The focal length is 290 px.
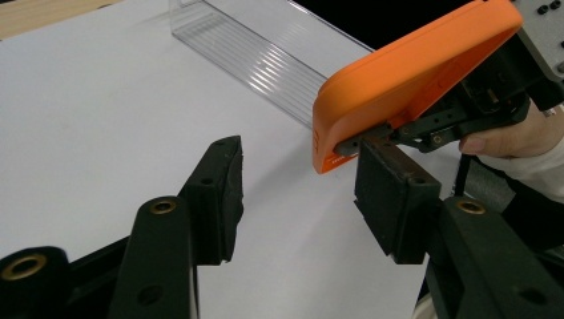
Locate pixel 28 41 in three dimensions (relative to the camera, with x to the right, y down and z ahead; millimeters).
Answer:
(-283, -132, 320)

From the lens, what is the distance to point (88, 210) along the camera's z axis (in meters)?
0.24

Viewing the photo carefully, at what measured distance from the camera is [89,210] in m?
0.24

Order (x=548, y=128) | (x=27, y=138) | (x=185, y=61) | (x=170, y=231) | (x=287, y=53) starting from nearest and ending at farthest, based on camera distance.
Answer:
(x=170, y=231) < (x=548, y=128) < (x=27, y=138) < (x=185, y=61) < (x=287, y=53)

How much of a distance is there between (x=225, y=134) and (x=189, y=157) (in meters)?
0.05

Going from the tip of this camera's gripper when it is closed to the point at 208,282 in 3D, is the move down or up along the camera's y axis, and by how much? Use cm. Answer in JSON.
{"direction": "down", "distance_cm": 9.0}

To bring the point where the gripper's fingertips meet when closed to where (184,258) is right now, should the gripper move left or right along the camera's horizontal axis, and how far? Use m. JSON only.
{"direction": "left", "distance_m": 0.029}

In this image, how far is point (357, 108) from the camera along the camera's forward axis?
96mm

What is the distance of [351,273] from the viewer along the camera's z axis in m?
0.26

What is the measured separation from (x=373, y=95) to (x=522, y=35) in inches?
5.36

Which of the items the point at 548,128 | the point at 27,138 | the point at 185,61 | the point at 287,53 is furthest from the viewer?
the point at 287,53

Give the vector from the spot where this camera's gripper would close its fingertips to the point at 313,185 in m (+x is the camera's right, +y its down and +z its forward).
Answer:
(0.023, 0.019, 0.190)

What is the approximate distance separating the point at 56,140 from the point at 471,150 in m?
0.35

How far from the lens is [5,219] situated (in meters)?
0.22

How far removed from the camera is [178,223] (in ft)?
0.22

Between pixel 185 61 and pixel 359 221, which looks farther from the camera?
pixel 185 61

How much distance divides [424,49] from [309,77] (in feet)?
1.04

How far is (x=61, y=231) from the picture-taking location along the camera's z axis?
0.22 meters

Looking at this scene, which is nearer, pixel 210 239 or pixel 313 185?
pixel 210 239

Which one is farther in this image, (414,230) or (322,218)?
(322,218)

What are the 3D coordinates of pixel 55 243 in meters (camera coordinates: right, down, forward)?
(-0.172, 0.064, 0.217)

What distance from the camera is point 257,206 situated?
274mm

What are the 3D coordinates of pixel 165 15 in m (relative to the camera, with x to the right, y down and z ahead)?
(-0.165, -0.205, 0.406)

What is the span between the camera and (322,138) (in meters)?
0.13

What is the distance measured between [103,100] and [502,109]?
35.7cm

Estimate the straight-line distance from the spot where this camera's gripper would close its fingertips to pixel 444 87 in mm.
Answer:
91

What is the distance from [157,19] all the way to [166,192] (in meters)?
0.27
